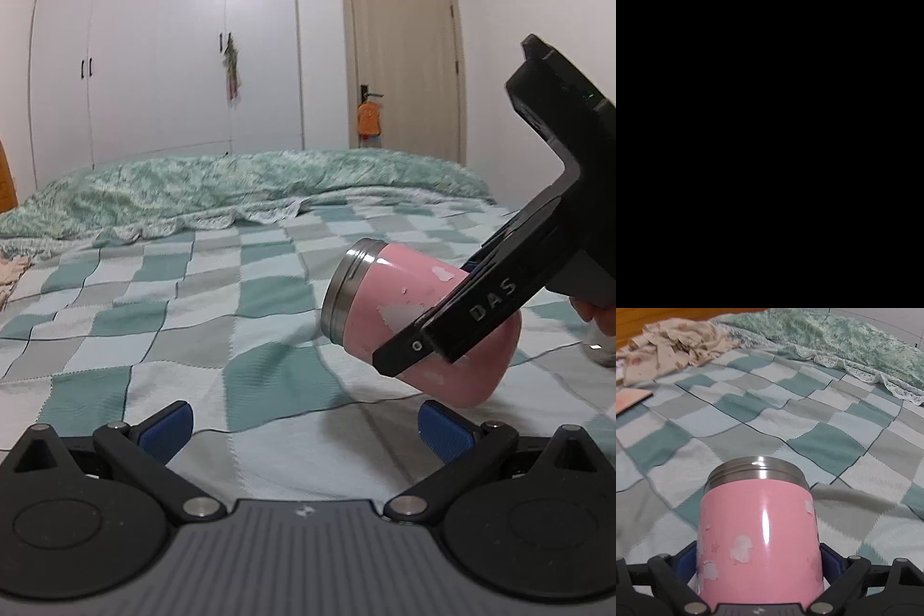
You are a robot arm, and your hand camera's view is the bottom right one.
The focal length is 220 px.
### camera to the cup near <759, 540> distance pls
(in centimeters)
Estimated at 9.1 cm.

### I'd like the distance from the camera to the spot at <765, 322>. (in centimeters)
Its depth is about 91.9 cm.

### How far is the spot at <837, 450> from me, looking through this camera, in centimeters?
Somewhere near 34.9 cm.

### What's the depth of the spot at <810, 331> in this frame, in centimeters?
It's 81.2 cm away.

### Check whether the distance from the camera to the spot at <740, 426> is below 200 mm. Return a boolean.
False

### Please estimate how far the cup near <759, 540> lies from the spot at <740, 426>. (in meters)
About 0.315 m apart.

